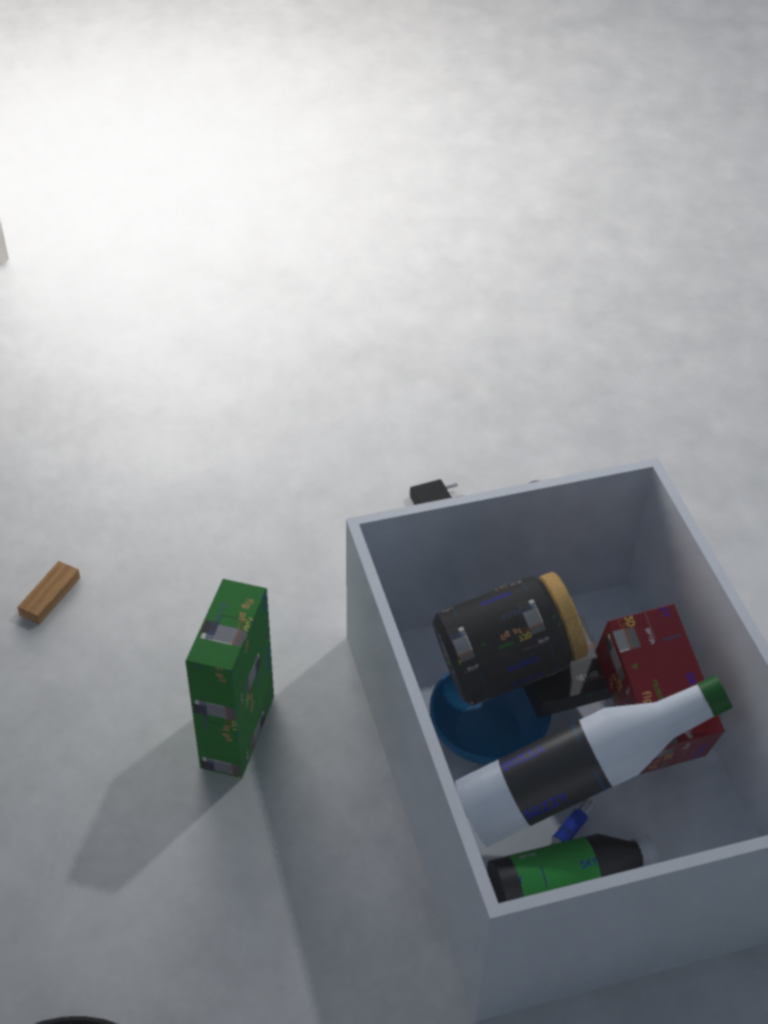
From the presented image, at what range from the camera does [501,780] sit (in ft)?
3.85

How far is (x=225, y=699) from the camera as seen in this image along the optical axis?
1.21 meters

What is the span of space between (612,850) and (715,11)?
1566mm

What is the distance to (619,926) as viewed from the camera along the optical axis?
1087mm

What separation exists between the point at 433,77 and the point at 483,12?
0.707ft

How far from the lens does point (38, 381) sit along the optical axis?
1653mm

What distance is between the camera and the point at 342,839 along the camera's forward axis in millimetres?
1251

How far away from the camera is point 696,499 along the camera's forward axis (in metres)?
1.54

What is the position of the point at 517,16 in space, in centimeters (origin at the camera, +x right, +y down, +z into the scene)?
(20.9, -77.6, 225.8)

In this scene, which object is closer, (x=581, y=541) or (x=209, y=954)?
(x=209, y=954)

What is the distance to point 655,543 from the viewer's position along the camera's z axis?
4.465 ft

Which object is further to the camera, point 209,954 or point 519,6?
point 519,6

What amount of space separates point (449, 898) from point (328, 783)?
0.612ft

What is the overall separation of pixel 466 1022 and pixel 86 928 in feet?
1.05

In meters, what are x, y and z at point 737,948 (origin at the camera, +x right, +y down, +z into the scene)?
(0.290, 0.358, 1.182)

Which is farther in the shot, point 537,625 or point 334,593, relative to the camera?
point 334,593

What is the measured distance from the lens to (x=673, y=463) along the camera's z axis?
1.58m
